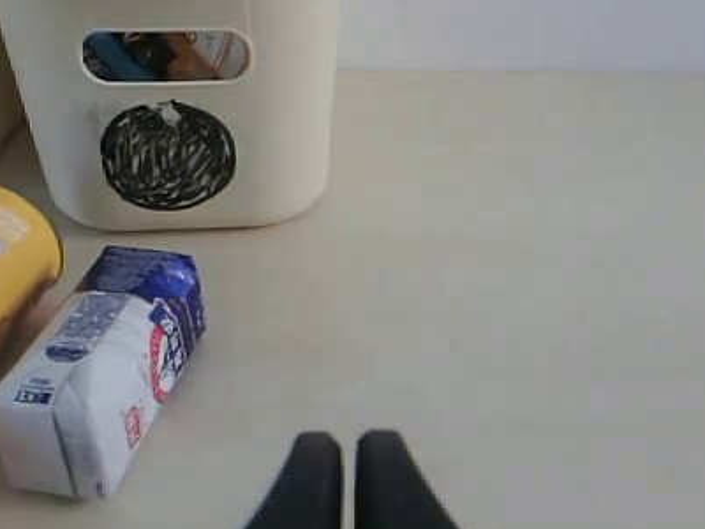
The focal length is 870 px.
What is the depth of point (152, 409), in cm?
35.4
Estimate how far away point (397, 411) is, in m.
0.373
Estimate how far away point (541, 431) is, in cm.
36.5
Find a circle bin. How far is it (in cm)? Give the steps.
Pixel: (265, 119)
Edge pixels: (9, 52), (335, 52)
Apparent span = 335 - 9 = 326 px
True span ~ 15.8 cm
Depth = focal length * true span / apparent span = 870 * 15.8 / 326 = 42.2 cm
